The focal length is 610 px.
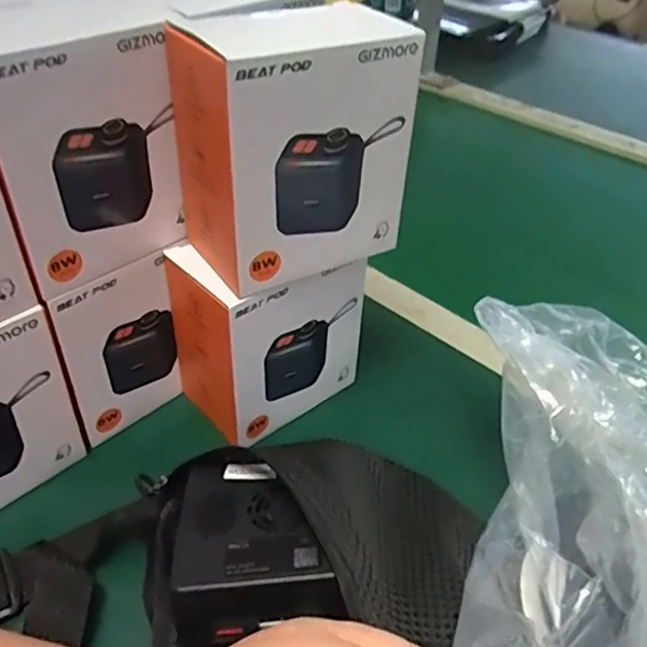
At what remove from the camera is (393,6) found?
0.866 metres

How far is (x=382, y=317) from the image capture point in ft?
1.463

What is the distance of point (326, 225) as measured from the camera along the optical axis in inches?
11.78

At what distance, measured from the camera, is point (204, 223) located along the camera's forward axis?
0.309 metres

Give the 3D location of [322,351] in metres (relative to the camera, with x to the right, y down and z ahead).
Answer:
(-0.001, 0.017, 0.367)

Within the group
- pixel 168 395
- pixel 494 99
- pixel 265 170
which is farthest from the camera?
pixel 494 99

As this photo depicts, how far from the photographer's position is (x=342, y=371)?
397 millimetres

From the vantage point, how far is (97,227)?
0.291 metres

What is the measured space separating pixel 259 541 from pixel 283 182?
0.503 ft

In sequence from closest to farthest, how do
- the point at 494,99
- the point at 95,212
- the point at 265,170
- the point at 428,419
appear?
1. the point at 265,170
2. the point at 95,212
3. the point at 428,419
4. the point at 494,99

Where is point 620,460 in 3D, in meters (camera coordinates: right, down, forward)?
(0.114, 0.053, 0.235)

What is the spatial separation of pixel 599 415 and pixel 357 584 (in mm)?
120

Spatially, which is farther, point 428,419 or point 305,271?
point 428,419

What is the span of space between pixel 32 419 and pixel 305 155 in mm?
194

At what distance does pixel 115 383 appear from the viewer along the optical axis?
350 millimetres

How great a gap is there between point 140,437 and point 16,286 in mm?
144

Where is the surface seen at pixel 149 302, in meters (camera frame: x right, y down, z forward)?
(-0.098, -0.012, 0.339)

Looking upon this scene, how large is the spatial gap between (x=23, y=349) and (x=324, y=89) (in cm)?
18.4

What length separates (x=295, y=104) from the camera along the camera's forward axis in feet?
0.824

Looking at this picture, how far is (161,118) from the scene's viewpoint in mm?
287

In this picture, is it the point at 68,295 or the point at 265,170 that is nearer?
the point at 265,170

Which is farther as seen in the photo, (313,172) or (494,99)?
(494,99)

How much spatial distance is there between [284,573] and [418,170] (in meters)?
0.742
